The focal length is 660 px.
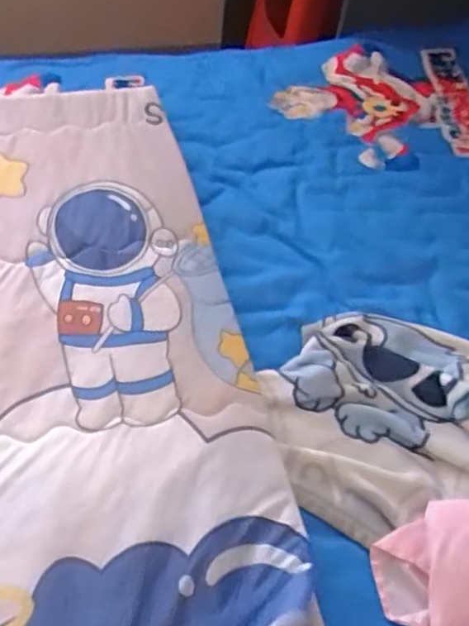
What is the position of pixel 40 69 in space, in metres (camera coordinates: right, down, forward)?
(-0.325, -0.405, 1.099)

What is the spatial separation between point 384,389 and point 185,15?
1.39 m

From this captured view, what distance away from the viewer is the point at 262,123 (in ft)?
3.44

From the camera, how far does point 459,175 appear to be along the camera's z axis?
1040mm

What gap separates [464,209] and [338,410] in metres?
0.39

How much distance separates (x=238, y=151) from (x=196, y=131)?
9.0cm

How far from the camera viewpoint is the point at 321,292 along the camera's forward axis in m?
0.88

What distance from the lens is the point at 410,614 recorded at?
24.22 inches

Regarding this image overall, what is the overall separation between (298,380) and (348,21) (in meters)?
1.05

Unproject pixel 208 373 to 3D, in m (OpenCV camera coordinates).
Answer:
(-0.030, 0.068, 0.726)

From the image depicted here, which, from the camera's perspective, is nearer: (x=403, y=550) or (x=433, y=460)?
(x=403, y=550)

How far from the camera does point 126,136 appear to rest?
954mm

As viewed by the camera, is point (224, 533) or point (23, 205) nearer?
point (224, 533)

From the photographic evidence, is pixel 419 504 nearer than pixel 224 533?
No

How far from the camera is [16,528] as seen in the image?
0.59 m

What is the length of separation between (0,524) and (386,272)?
0.57 m

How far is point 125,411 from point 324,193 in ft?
1.55

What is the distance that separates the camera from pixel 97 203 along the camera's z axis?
34.47 inches

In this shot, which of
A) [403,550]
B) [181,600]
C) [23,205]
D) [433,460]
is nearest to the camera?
[181,600]

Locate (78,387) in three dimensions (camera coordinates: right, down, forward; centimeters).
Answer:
(-17.1, 8.2, 70.0)

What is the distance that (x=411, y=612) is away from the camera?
61.8 cm

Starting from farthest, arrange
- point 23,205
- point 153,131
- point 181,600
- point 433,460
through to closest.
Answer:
1. point 153,131
2. point 23,205
3. point 433,460
4. point 181,600

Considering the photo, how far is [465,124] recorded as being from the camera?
3.613ft
